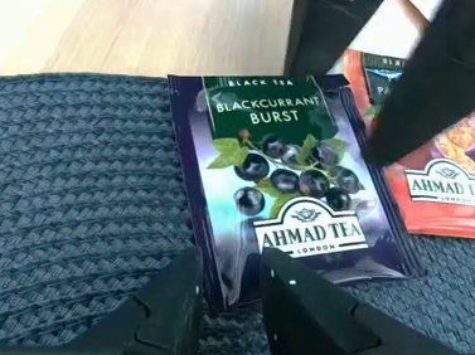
If the orange-red packet at (441, 173) were knocked straight sideways toward the farther of the photo's left and right edges, which edge would it head for, right or left?
left
Seen from the camera, which direction should I sweep my arm to get from the dark purple blackcurrant tea packet at (285, 173) over to the orange-red packet at (441, 173): left or right?
right
